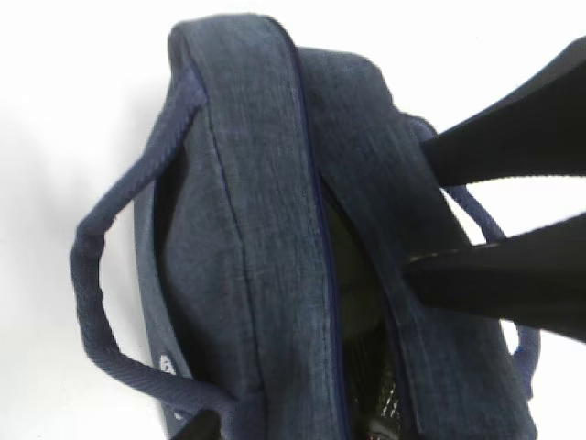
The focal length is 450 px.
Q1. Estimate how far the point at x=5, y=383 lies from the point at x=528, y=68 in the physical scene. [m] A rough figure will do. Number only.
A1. 0.57

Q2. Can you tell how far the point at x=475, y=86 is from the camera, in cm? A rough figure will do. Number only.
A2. 49

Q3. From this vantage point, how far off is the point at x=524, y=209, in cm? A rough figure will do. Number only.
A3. 46

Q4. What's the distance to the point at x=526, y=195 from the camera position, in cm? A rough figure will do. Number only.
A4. 46

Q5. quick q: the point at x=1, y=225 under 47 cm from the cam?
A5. yes

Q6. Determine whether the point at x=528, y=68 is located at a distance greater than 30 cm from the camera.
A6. yes

